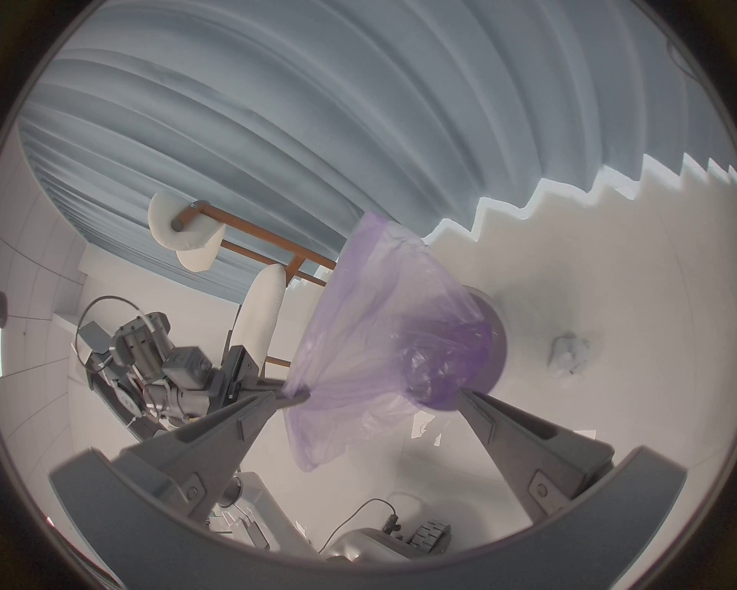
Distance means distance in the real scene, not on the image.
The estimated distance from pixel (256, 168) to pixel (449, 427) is nine hundred four millimetres.
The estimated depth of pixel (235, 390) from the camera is one hundred sixty-two millimetres.
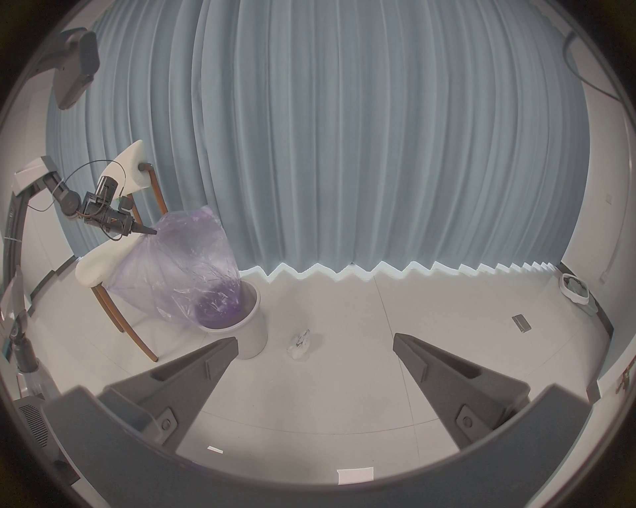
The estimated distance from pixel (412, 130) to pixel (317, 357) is nine hundred sixty-two millimetres.
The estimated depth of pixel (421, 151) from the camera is five hundred seventy-eight millimetres.
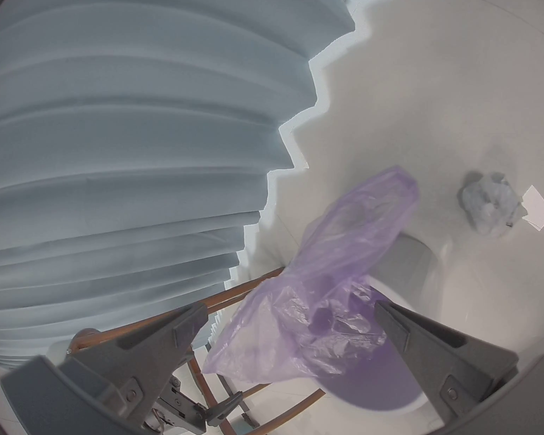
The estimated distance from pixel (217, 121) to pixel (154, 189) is two hundred fourteen millimetres.
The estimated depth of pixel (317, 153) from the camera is four hundred thirty-eight millimetres.
